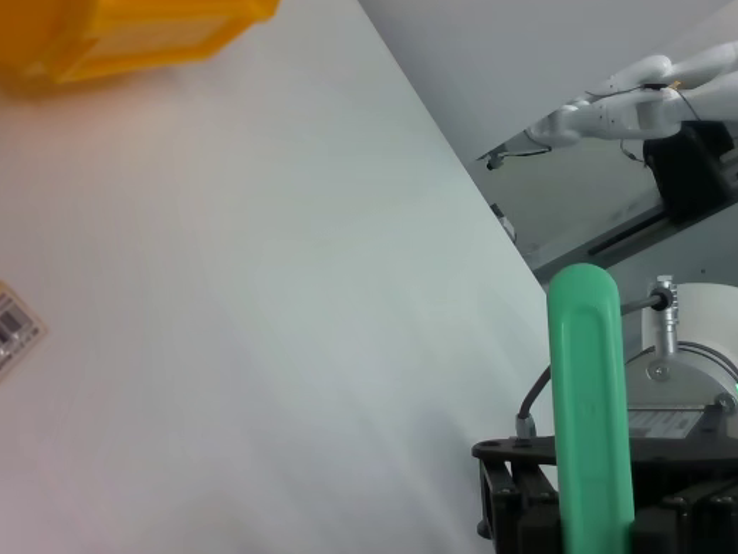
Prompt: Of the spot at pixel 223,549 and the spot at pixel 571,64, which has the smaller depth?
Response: The spot at pixel 223,549

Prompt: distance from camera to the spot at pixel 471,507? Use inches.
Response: 18.4 in

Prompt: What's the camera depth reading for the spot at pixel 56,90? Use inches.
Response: 13.9 in

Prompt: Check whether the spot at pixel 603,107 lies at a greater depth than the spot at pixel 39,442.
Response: Yes

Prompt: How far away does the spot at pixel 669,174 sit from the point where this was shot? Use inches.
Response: 75.7 in

